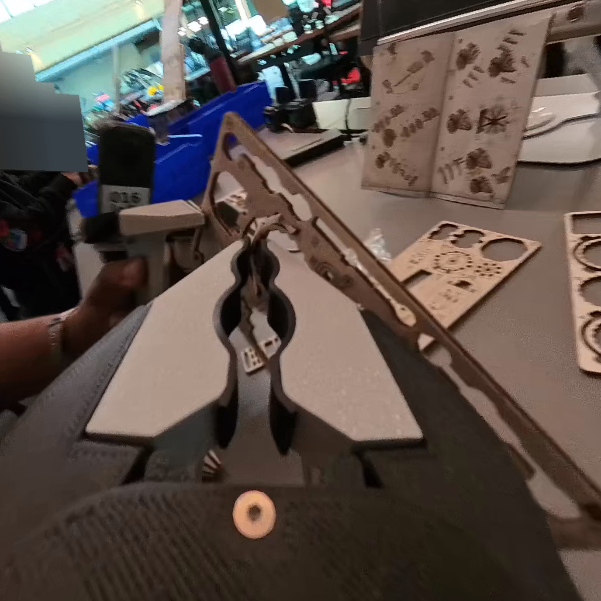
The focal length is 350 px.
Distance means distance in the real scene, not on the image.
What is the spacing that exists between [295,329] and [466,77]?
38.7 centimetres

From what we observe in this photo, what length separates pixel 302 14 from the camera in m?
2.418

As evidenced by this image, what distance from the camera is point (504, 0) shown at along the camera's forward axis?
0.326 metres

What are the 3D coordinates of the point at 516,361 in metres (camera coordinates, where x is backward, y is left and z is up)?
(-0.253, -0.137, -0.037)

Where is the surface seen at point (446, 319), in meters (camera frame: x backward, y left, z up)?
(-0.287, -0.107, -0.013)

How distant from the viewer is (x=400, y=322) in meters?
0.124

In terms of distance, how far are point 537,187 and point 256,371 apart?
33.0 cm

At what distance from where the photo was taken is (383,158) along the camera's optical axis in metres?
0.443

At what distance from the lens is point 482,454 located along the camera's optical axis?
68 mm

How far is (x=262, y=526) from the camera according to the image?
54 millimetres

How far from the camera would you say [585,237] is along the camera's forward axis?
306 mm

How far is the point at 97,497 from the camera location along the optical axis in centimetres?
5.2

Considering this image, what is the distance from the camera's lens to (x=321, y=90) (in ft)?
10.594

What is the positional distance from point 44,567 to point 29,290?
57.68 inches

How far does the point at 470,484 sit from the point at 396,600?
0.024m

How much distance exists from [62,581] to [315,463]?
4.8 centimetres

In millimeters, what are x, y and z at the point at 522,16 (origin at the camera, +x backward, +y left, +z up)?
(-306, -185, 243)
